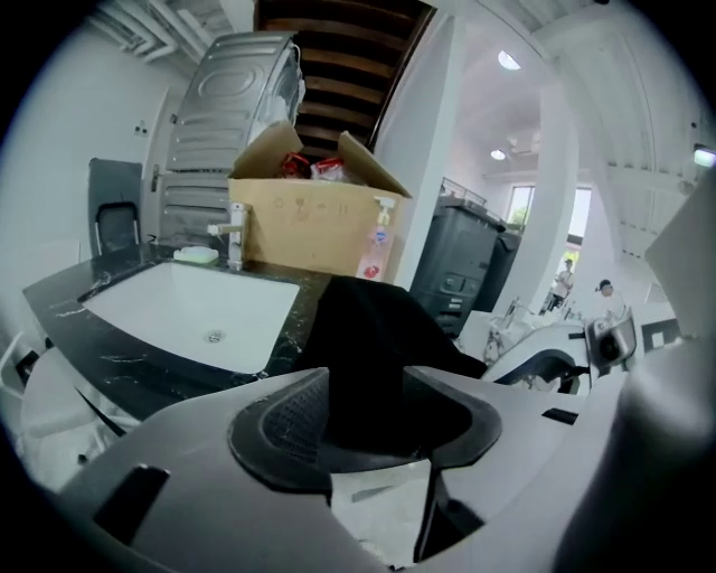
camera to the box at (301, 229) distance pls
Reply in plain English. The box at (301, 229) lies at roughly 0.461 m from the camera.
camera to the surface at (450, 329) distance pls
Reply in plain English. The surface at (450, 329) lies at roughly 1.117 m from the camera.
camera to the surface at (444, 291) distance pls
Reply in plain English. The surface at (444, 291) lies at roughly 0.985 m from the camera.
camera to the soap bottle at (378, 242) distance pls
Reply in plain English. The soap bottle at (378, 242) lies at roughly 0.447 m from the camera.
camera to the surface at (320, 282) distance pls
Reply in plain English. The surface at (320, 282) lies at roughly 0.447 m from the camera.
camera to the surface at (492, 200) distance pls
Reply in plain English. The surface at (492, 200) lies at roughly 3.487 m from the camera.
